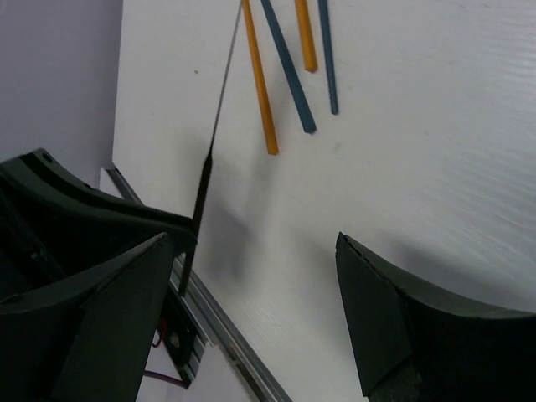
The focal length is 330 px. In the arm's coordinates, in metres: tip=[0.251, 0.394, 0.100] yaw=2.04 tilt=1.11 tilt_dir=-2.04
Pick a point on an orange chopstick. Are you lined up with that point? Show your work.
Orange chopstick: pixel (252, 38)
Going straight down, the gripper lands at: (362, 227)
Gap right in the picture ≈ -0.101 m
Gap up in the picture ≈ 0.143 m
Picture right, in the arm's axes = (cos(yaw), sin(yaw)) = (cos(2.04), sin(2.04)) = (-0.452, 0.892)
Picture up, in the arm's axes = (-sin(yaw), cos(yaw)) = (-0.892, -0.452)
Move = gap right × picture right + gap up × picture up = -0.101 × (-0.452, 0.892) + 0.143 × (-0.892, -0.452) = (-0.082, -0.155) m
Target = tip + move = (0.251, 0.394) + (-0.082, -0.155) = (0.169, 0.239) m
Distance to move = √((-0.082)² + (-0.155)²) = 0.175 m
Lined up (within 0.02 m)? 0.175 ≥ 0.02, so no
